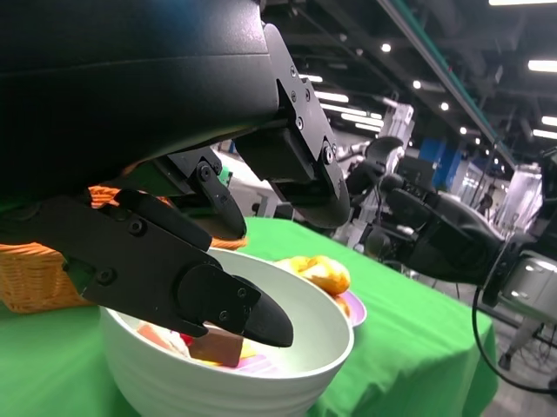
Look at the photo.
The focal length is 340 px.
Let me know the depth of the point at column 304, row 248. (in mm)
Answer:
810 mm from the camera.
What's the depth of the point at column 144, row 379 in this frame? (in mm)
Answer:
192 mm.
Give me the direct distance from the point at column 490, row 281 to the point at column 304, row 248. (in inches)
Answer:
roughly 19.7 in
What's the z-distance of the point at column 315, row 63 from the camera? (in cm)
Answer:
614.0 cm or so.
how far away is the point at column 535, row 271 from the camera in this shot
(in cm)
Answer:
Around 31.1 cm.
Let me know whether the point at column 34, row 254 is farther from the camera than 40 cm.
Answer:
No.
